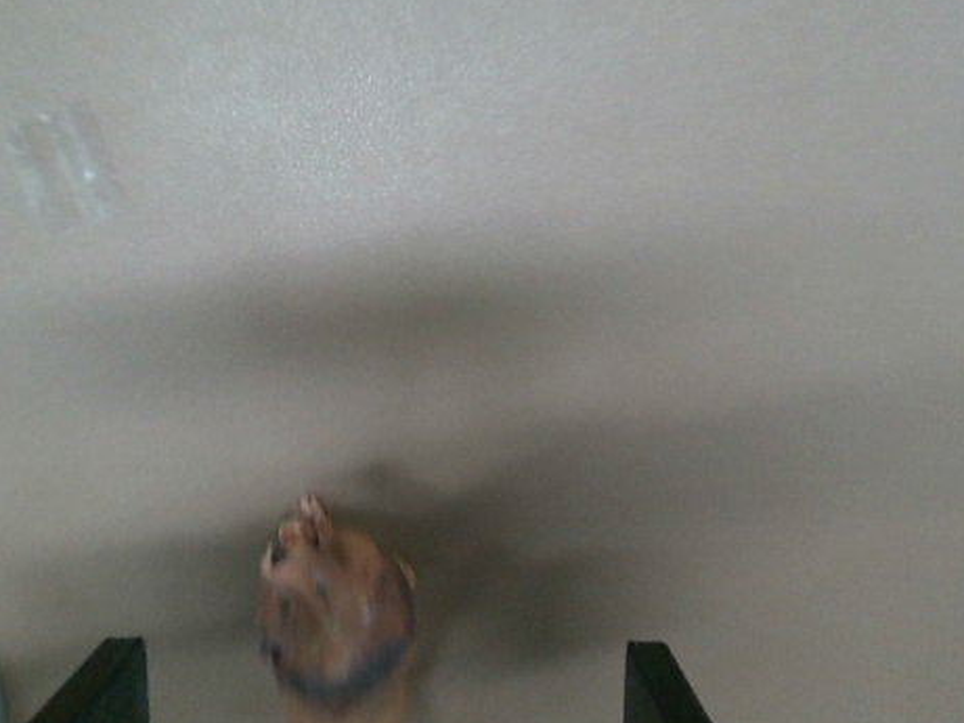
How far is the lion statue from my fingertips? Report lengths in centimetres.

1.1 centimetres from the fingertips.

